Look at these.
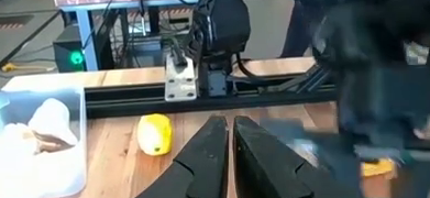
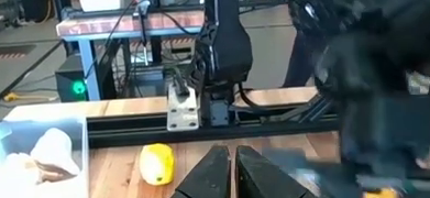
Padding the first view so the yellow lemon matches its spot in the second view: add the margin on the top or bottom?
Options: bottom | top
top
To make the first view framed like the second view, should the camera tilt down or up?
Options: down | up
up
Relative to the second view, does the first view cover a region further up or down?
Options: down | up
down
